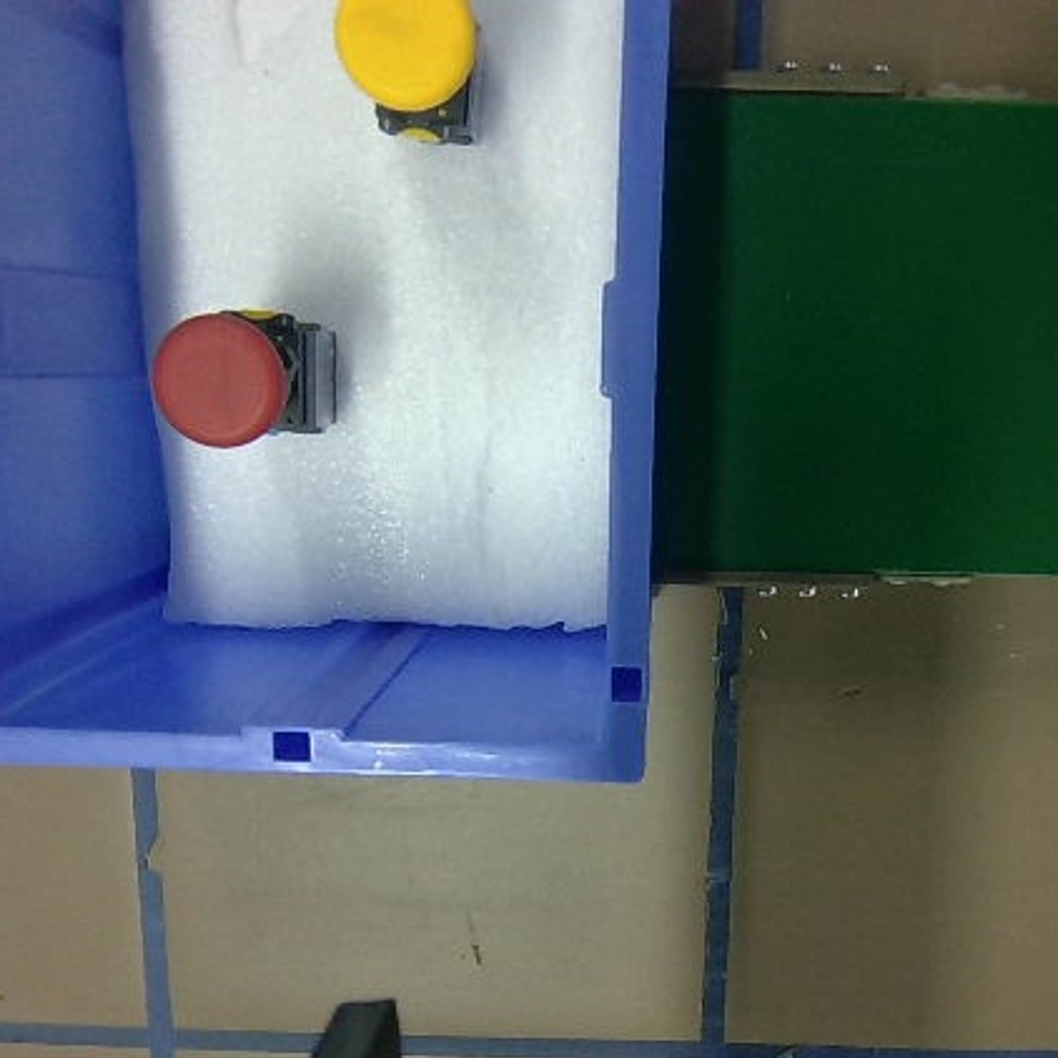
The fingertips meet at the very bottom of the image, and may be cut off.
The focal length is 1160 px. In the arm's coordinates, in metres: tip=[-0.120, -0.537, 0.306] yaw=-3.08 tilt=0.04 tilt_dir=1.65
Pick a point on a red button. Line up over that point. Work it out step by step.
Red button: at (216, 364)
Spot straight below the gripper: (692, 632)
Error right in the image: about -0.139 m
Error up in the image: about 0.103 m
Image right, in the arm's axes = (cos(yaw), sin(yaw)) = (cos(-3.08), sin(-3.08)) = (-0.998, -0.062)
Image up, in the arm's axes = (-sin(yaw), cos(yaw)) = (0.062, -0.998)
Move = error right * image right + error up * image up = -0.139 * (-0.998, -0.062) + 0.103 * (0.062, -0.998) = (0.145, -0.094) m
New position = tip + move = (-0.120, -0.537) + (0.145, -0.094) = (0.025, -0.631) m
Distance to move = sqrt(0.145^2 + (-0.094)^2) = 0.173 m
Lined up already (within 0.02 m)? 0.173 >= 0.02, so no
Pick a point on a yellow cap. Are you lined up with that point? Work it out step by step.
Yellow cap: at (407, 51)
Spot straight below the gripper: (692, 632)
Error right in the image: about -0.078 m
Error up in the image: about 0.186 m
Image right, in the arm's axes = (cos(yaw), sin(yaw)) = (cos(-3.08), sin(-3.08)) = (-0.998, -0.062)
Image up, in the arm's axes = (-sin(yaw), cos(yaw)) = (0.062, -0.998)
Move = error right * image right + error up * image up = -0.078 * (-0.998, -0.062) + 0.186 * (0.062, -0.998) = (0.089, -0.181) m
New position = tip + move = (-0.120, -0.537) + (0.089, -0.181) = (-0.031, -0.718) m
Distance to move = sqrt(0.089^2 + (-0.181)^2) = 0.202 m
Lined up (within 0.02 m)? 0.202 >= 0.02, so no
